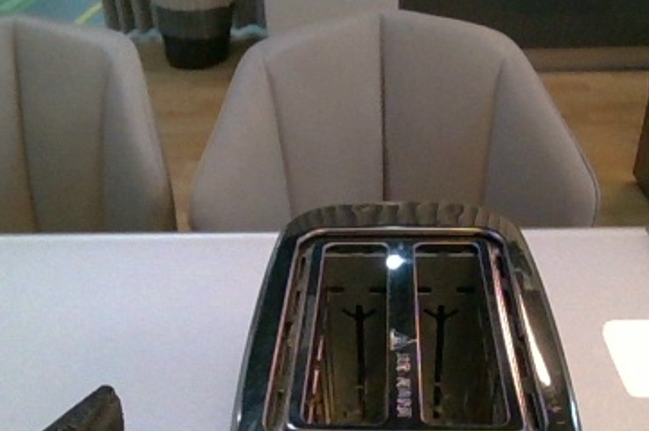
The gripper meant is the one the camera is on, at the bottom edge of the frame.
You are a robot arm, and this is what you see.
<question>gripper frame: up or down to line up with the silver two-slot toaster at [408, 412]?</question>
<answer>down</answer>
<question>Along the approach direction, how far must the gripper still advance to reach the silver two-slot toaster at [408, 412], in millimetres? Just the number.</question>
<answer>155</answer>
